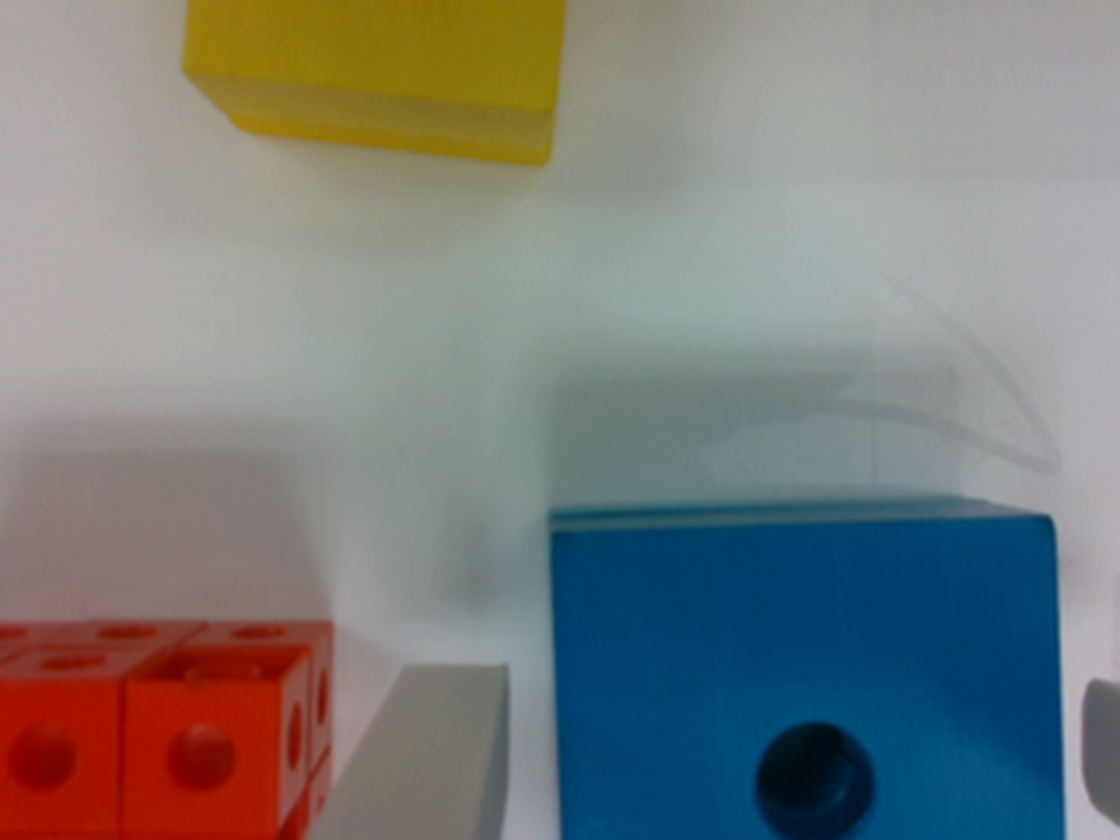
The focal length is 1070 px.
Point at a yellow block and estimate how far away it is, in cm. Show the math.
Pixel: (446, 78)
Edges: (197, 82), (558, 82)
Apparent size = 558 - 197 = 361 px
Real size ≈ 4.6 cm
Distance from the camera = focal length × real size / apparent size = 1070 × 4.6 / 361 = 13.6 cm
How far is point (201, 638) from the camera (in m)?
0.15
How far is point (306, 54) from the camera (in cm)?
13.7
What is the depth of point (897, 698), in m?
0.14
